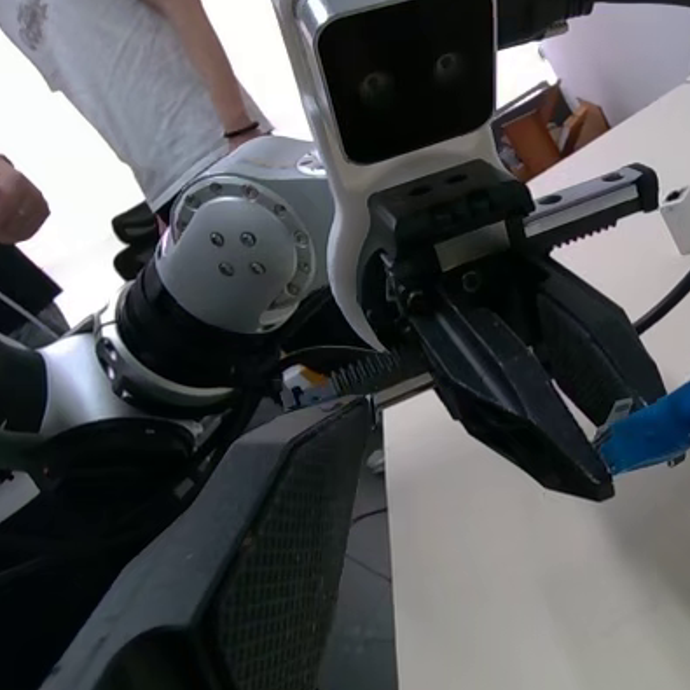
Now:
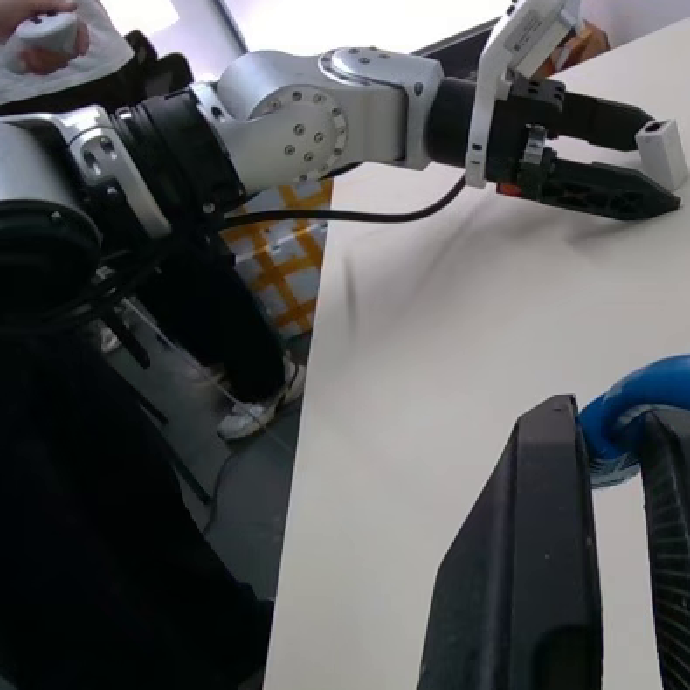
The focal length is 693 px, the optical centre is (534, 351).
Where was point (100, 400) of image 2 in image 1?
hidden
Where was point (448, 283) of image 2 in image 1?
hidden
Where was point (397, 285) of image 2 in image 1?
hidden
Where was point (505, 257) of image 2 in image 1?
hidden
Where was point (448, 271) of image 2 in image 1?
hidden
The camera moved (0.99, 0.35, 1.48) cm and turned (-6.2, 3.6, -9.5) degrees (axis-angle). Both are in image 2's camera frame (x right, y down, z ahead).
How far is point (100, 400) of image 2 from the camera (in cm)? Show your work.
In image 1: hidden, so can't triangulate
Depth by eye ≈ 87.1 cm
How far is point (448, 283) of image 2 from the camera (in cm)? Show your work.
In image 1: hidden, so can't triangulate
Depth by eye ≈ 39.1 cm
